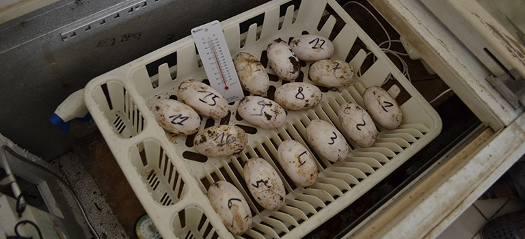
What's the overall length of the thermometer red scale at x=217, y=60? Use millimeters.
120

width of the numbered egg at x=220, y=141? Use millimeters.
43

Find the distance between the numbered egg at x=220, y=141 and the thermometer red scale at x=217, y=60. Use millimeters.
119

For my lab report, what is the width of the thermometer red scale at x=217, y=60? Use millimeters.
42

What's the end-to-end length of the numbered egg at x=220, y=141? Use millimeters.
76

